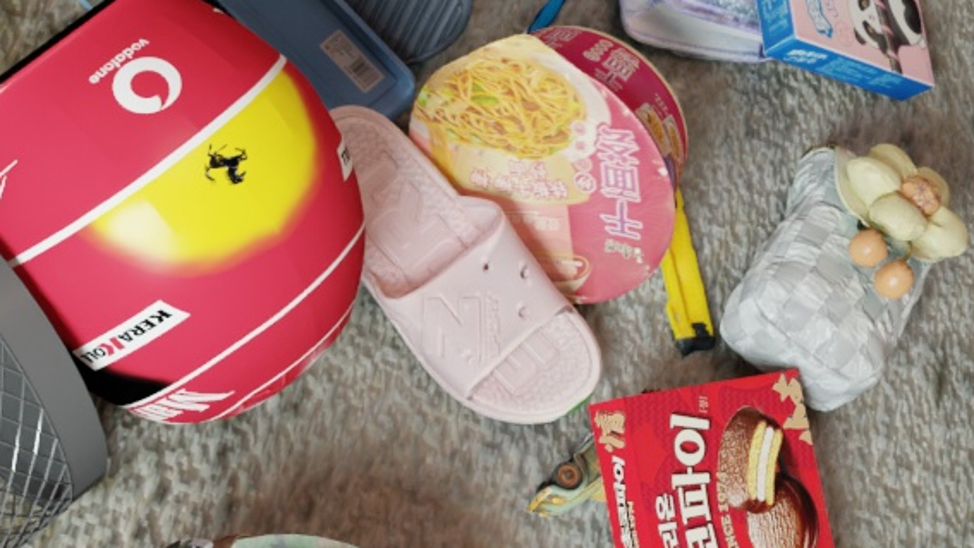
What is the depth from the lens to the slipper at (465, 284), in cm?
94.9
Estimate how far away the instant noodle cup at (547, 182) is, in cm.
97.3
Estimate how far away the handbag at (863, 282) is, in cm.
100.9
